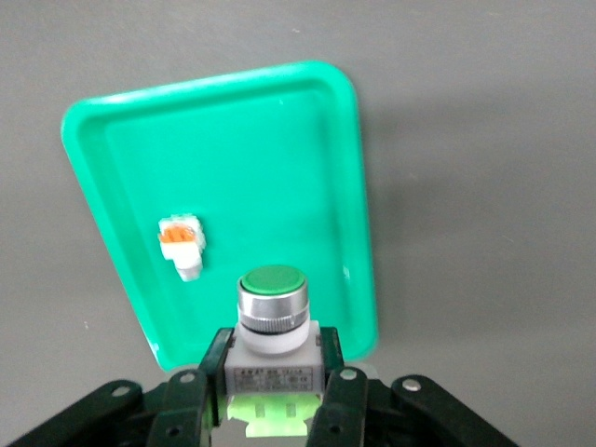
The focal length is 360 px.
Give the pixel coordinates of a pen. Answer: can't see any pen
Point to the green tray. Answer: (280, 139)
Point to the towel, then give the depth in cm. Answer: no towel in view
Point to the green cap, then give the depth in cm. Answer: (273, 278), 14.0 cm
